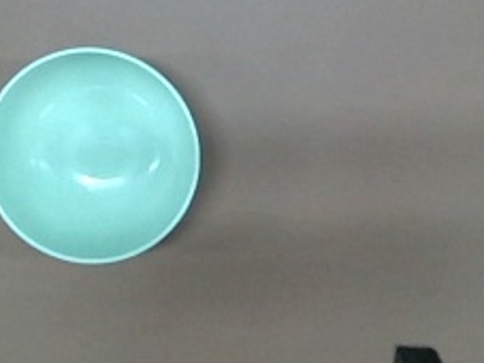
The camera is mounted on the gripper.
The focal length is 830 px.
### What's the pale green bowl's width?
5.4 inches.

